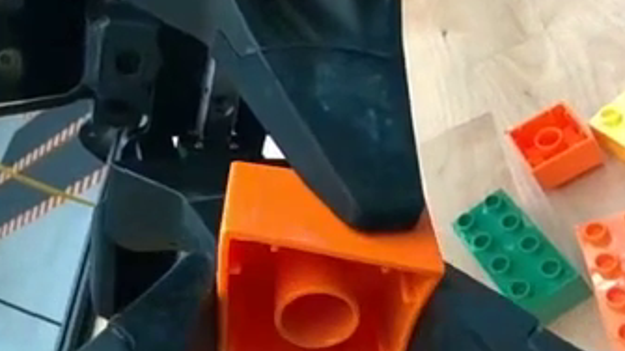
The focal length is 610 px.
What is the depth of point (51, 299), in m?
2.40
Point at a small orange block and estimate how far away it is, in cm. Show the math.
Position in the image: (325, 288)
Edges: (219, 272), (430, 296)
Span in pixels = √((430 − 219)² + (296 − 272)²) = 212 px
Real span ≈ 3.0 cm
Depth = focal length × real span / span in pixels = 610 × 3.0 / 212 = 8.6 cm
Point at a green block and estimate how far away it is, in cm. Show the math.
Position in the image: (532, 273)
Edges: (475, 208), (565, 311)
Span in pixels = √((565 − 475)² + (311 − 208)²) = 137 px
Real span ≈ 6.4 cm
Depth = focal length × real span / span in pixels = 610 × 6.4 / 137 = 28.5 cm
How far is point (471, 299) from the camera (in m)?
0.08
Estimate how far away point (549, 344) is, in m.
0.07
